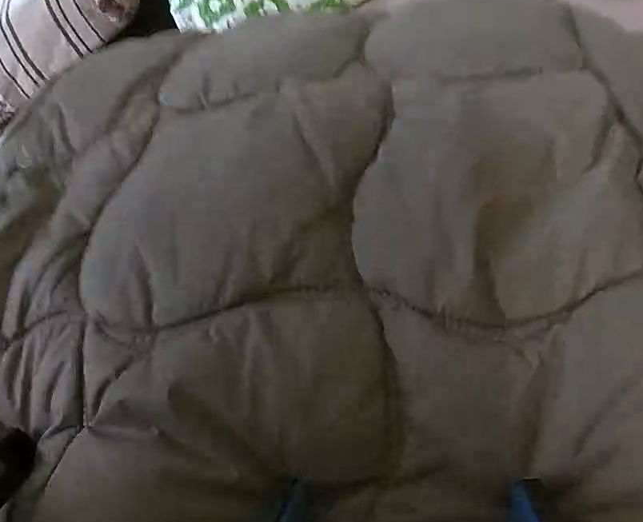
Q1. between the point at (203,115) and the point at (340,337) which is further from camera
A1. the point at (203,115)

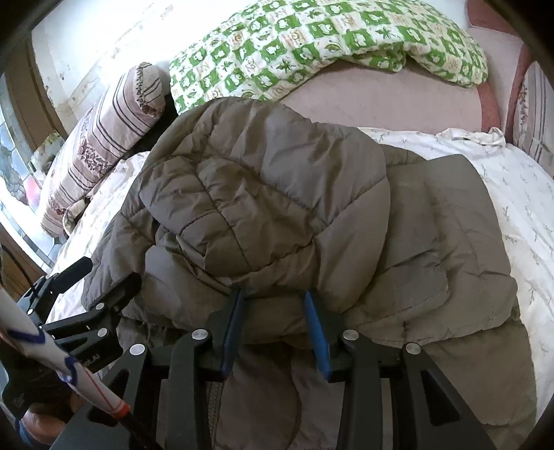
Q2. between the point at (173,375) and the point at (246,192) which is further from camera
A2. the point at (246,192)

